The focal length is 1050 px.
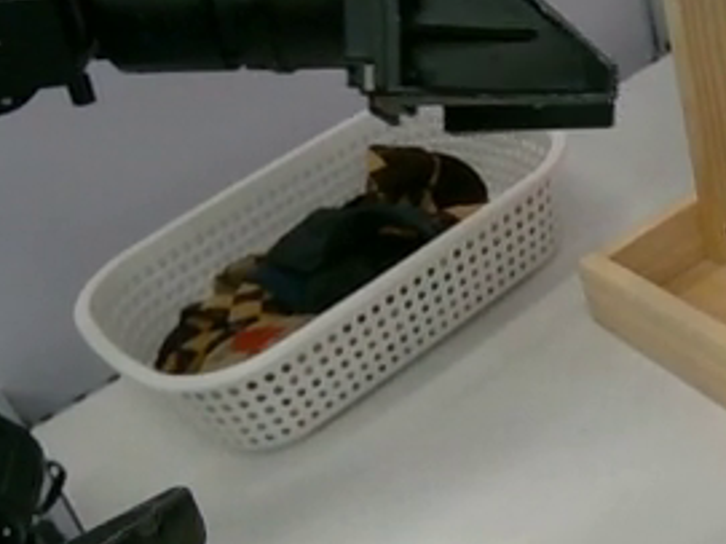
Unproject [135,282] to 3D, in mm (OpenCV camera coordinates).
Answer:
(-168, 10, 836)

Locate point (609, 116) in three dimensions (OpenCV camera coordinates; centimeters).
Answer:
(10.7, -6.8, 45.3)

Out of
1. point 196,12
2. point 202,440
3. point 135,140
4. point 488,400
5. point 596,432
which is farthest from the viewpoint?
point 135,140

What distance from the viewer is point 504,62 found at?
38.0cm

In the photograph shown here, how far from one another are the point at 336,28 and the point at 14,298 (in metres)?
0.565

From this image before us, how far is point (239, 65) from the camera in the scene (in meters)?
0.437

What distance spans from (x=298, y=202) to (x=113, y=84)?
16.6cm

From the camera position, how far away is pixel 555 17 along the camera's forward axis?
37.8 cm

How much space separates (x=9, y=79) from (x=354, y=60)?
0.140 metres

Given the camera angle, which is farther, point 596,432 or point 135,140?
point 135,140

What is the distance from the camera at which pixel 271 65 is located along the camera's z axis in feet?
1.417

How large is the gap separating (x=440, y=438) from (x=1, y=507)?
254 mm

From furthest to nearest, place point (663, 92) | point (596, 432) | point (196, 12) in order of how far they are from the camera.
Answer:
point (663, 92) → point (596, 432) → point (196, 12)

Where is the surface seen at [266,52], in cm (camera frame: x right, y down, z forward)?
(-3.5, -8.4, 42.6)

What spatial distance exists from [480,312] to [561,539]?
0.792ft

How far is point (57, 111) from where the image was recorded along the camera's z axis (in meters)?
0.863

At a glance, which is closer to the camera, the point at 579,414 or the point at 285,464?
the point at 579,414

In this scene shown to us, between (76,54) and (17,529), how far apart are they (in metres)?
0.264

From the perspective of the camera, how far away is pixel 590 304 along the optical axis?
2.296 feet

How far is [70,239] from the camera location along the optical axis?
899 mm

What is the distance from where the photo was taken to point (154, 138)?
902mm

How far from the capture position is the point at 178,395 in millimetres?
677

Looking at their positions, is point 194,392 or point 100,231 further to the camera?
point 100,231
